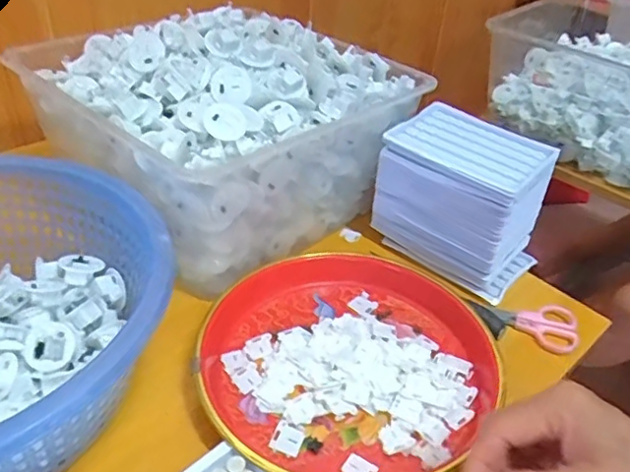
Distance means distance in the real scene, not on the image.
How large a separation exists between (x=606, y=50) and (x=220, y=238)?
2.087 feet

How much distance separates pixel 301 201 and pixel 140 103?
15.6 centimetres

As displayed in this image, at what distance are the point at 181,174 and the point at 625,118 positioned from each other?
0.572 m

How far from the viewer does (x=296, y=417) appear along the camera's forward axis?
397 mm

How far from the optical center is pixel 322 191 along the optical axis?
519mm

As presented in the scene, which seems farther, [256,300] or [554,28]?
[554,28]

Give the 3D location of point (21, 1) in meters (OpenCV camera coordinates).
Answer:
(-0.326, -0.261, 0.642)

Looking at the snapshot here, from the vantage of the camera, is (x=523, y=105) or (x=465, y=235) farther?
(x=523, y=105)

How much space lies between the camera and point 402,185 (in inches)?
20.19

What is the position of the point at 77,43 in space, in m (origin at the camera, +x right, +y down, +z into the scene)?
(-0.231, -0.187, 0.562)

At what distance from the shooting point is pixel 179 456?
0.380 metres

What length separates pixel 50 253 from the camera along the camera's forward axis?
1.576 ft

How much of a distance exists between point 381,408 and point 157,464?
0.155 metres

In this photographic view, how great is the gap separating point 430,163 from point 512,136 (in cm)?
9.2

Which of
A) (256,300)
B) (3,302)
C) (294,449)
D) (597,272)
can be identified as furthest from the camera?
(597,272)

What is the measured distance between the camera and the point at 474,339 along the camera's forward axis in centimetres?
45.9

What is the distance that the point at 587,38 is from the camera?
828 mm

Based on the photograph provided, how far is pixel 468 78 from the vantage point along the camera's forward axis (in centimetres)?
137.2

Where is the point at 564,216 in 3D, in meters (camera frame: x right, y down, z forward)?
(0.564, -0.043, 1.275)

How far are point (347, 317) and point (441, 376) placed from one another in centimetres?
8.8

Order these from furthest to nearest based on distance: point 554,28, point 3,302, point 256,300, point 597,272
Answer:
1. point 597,272
2. point 554,28
3. point 256,300
4. point 3,302

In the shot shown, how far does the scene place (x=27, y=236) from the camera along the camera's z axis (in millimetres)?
475

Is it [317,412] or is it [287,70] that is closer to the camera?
[317,412]
